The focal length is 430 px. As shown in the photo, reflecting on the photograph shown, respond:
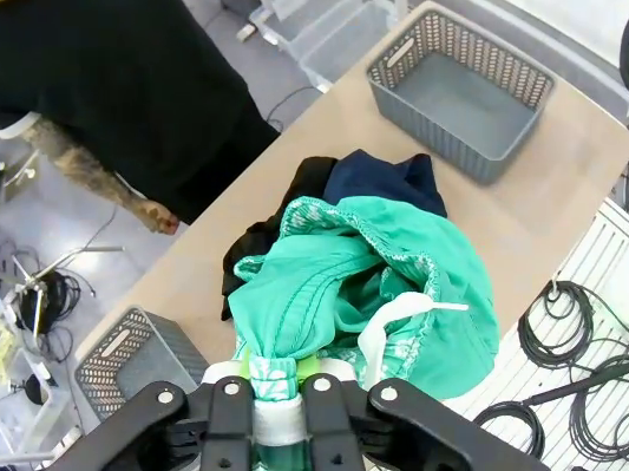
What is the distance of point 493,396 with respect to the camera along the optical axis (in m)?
0.770

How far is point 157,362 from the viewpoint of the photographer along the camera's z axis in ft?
2.635

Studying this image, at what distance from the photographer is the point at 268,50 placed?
2158 mm

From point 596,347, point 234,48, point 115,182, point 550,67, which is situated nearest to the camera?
point 596,347

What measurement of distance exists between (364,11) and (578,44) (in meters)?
1.077

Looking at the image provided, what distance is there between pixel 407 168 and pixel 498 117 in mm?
225

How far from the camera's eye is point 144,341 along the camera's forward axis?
0.818 m

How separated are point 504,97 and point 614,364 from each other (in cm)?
60.3

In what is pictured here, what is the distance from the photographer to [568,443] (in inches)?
27.28

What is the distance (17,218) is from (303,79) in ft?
6.614

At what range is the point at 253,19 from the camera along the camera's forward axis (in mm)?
2104

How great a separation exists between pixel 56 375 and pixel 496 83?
7.568 feet

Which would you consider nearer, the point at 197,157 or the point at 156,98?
the point at 156,98

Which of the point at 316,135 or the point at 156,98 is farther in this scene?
the point at 316,135

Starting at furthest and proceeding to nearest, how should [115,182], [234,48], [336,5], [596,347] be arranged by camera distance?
[234,48], [336,5], [115,182], [596,347]

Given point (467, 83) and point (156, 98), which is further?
point (467, 83)

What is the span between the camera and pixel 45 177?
7.632ft

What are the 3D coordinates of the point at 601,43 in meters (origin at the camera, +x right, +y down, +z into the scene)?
(1.323, -0.865, 1.503)

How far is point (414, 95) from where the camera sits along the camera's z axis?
2.745 feet

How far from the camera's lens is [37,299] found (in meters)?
1.988

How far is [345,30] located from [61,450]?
2563mm

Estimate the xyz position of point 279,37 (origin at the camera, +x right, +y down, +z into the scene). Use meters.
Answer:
(-0.174, -0.988, 1.975)

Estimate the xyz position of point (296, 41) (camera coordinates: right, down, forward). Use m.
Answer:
(-0.085, -0.955, 1.966)
